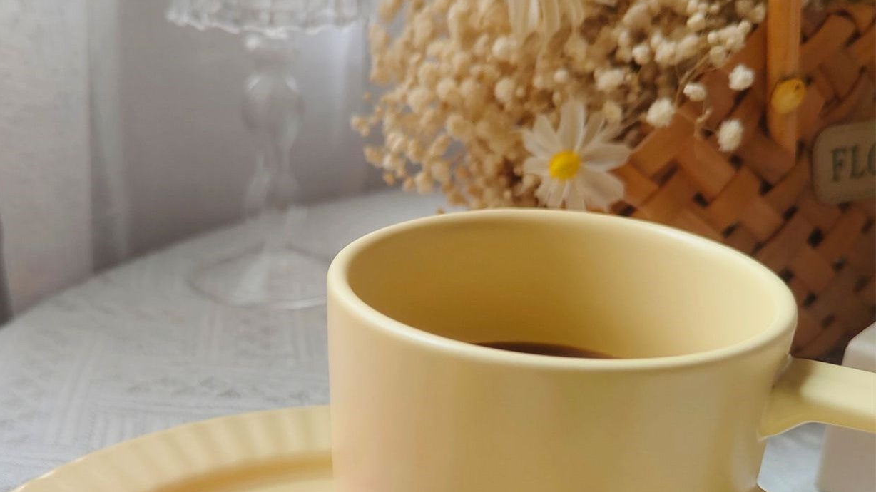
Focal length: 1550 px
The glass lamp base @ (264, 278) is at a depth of 59.6 centimeters.
